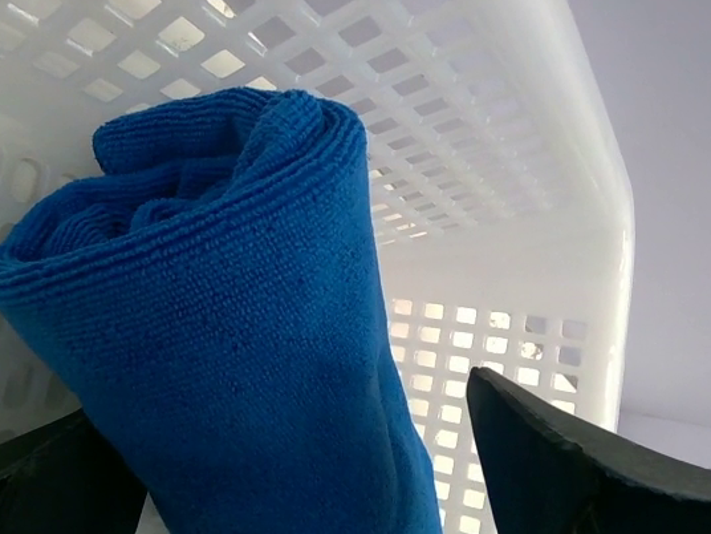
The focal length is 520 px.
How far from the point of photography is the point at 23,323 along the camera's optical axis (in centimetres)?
8.0

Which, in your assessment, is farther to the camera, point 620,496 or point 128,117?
point 128,117

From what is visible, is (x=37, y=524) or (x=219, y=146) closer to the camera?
(x=37, y=524)

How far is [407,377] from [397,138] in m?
0.10

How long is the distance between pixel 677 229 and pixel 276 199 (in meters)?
0.31

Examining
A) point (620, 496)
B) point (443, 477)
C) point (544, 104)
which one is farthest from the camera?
point (443, 477)

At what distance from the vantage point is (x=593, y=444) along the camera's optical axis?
88 mm

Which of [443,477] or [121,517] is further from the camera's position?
[443,477]

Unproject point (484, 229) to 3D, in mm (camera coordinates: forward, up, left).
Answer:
(204, 15, -50)

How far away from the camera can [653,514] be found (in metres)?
0.06

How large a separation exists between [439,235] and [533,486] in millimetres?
125

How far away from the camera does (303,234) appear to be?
8.3cm

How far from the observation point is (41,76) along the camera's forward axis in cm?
11.6

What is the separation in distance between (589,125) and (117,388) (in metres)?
0.14

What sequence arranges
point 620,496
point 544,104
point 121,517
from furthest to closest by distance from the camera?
1. point 544,104
2. point 121,517
3. point 620,496

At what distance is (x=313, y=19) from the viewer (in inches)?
4.19

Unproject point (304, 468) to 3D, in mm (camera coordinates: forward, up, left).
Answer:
(96, -38, 10)

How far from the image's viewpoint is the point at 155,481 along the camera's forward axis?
9.5 centimetres

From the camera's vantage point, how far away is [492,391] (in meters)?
0.12

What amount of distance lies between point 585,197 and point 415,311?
79mm

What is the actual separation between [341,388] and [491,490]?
0.06 m

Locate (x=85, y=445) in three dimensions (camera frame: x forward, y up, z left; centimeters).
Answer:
(9.7, -3.4, 5.2)

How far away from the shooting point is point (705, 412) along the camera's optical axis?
64.1cm
